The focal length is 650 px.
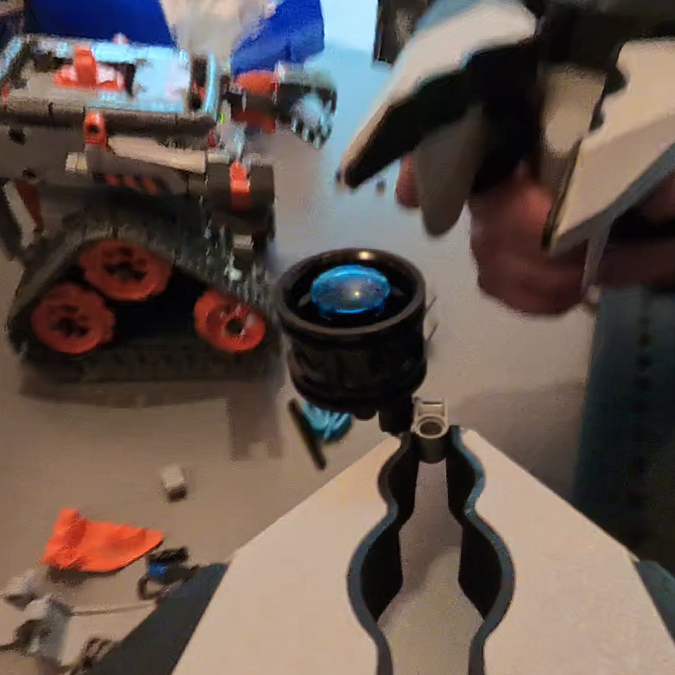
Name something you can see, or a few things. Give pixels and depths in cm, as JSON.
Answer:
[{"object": "small grey connector", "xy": [429, 421], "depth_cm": 13.3}, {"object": "blue lens", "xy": [352, 291], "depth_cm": 13.5}]

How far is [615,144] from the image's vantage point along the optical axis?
0.549 feet

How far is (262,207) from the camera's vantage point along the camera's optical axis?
1.039 ft

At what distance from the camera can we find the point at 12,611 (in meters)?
0.249

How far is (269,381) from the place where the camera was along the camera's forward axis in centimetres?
36.4

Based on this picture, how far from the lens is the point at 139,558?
10.69 inches

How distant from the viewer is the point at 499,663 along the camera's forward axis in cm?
6.9

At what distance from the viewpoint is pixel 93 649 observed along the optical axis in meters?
0.230

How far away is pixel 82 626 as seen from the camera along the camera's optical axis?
0.799ft

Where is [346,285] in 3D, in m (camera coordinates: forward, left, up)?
(0.136, -0.003, 0.008)
